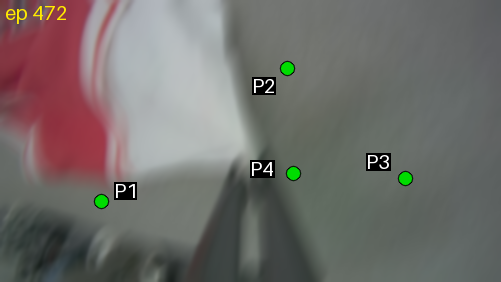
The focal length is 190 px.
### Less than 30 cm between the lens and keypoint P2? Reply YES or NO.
YES

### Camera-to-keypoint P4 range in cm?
It's roughly 13.2 cm from the lens.

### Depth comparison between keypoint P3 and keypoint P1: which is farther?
Probably keypoint P1.

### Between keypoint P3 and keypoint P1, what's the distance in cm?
I get 23.9 cm.

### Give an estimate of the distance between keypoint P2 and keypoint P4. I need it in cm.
Straight line: 7.0 cm.

